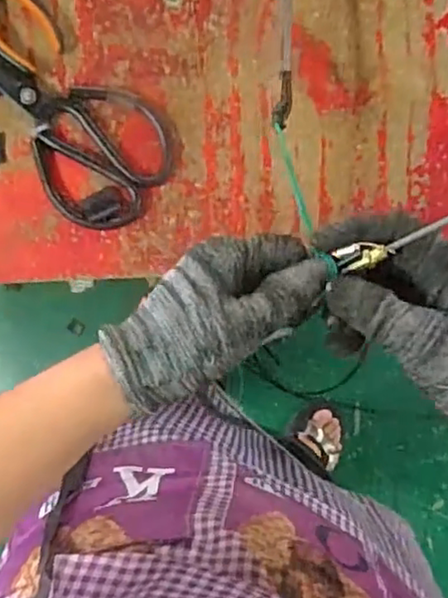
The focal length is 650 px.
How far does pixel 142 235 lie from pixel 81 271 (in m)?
0.06

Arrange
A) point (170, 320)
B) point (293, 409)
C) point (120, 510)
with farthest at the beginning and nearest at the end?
point (293, 409) > point (120, 510) > point (170, 320)

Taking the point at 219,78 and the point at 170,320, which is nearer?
the point at 170,320

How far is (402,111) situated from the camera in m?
0.54

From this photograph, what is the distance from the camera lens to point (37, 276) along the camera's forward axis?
55.9 centimetres

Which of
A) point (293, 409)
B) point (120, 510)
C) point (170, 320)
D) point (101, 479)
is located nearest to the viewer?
point (170, 320)

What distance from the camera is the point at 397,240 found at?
31.0 cm

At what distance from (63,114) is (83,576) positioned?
0.36 m

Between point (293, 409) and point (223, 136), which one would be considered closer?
point (223, 136)

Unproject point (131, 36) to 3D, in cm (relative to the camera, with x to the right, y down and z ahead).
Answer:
(-7.8, -21.9, 54.7)

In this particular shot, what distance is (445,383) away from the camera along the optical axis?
0.29 metres

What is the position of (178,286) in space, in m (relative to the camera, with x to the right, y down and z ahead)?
(-0.022, -0.006, 0.314)

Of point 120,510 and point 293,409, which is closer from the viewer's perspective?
point 120,510

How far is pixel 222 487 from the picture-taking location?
1.591 ft

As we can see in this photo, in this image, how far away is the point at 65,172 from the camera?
0.55m

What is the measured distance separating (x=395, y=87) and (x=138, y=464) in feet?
1.24

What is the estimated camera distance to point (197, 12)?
543mm

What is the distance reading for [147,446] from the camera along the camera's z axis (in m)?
0.57

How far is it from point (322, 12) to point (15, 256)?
0.33 metres

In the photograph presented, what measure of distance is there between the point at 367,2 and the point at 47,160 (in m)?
0.29

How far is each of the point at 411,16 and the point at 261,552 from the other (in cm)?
43.1

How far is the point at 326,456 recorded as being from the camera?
1.23 metres

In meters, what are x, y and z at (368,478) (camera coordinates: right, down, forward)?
(0.285, 0.356, 1.278)
